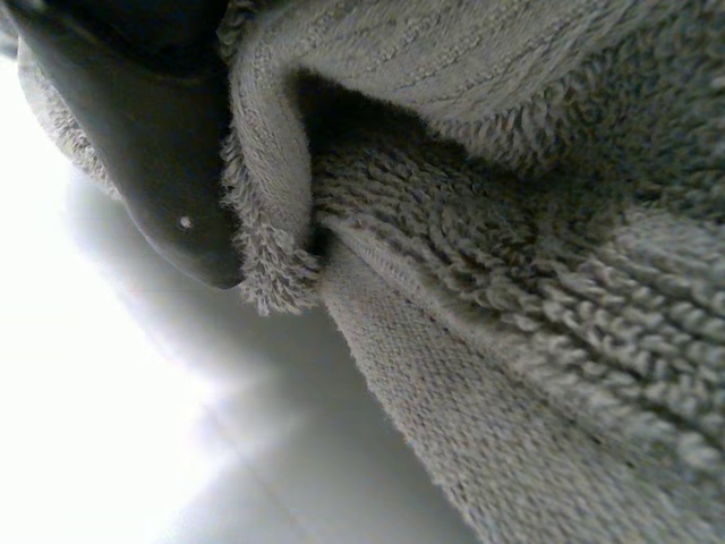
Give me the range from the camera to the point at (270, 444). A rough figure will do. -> 29 cm.
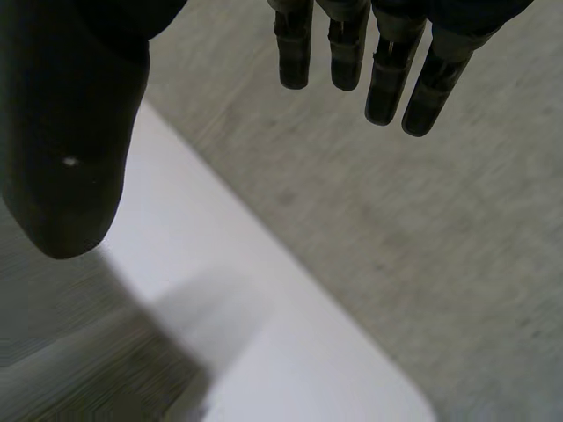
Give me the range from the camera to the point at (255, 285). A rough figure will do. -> 53 cm.
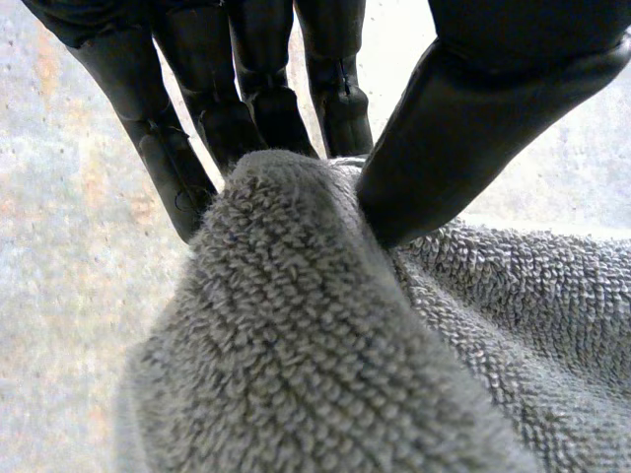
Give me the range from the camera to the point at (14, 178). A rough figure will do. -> 45 cm.
